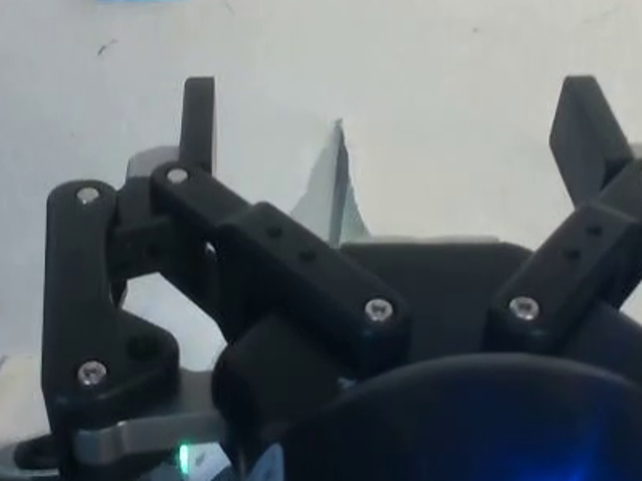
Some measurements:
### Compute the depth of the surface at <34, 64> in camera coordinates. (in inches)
23.1 in

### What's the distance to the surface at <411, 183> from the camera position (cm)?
68.0 cm

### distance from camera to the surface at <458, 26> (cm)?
60.4 cm

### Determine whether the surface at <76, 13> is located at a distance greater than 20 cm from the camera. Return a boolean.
true

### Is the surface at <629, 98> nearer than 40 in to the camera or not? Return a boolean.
true

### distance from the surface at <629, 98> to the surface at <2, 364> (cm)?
49.8 cm

